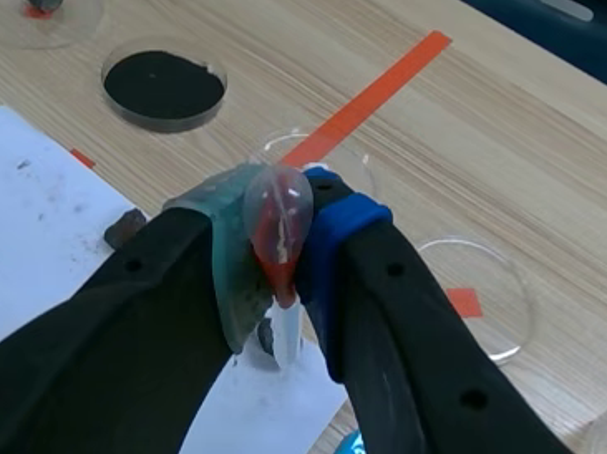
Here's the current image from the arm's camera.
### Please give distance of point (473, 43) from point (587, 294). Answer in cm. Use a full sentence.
Point (473, 43) and point (587, 294) are 25.8 centimeters apart.

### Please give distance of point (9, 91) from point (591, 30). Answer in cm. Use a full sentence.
Point (9, 91) and point (591, 30) are 102.9 centimeters apart.

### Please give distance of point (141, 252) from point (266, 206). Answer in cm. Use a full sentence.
Point (141, 252) and point (266, 206) are 2.1 centimeters apart.

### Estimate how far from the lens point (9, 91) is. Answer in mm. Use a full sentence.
Along the camera's viewing axis, point (9, 91) is 451 millimeters out.

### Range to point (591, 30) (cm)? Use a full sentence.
The distance between the lens and point (591, 30) is 112.9 centimeters.

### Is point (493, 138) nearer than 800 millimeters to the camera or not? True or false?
True

